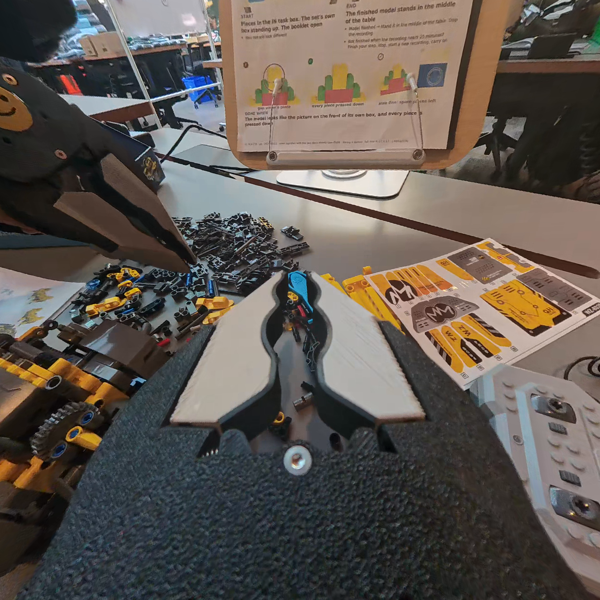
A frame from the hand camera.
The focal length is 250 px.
Say the depth of the point at (9, 8). (Unit: m) No need to be exact.
Approximately 0.09m.

The point at (61, 488) closer than 0.31m to the lens? Answer yes or no.
yes

Where along the depth axis is the point at (423, 304), counting from the camera, in m? No need to be exact.
Estimated at 0.24m.

Depth to the point at (221, 347), please. (Unit: m) No need to be exact.
0.08m.

how far the point at (9, 8) from the point at (295, 190)
(Unit: m) No need to be exact.
roughly 0.38m

what depth is the point at (295, 190) at
(Unit: m) No need to be exact.
Roughly 0.45m.

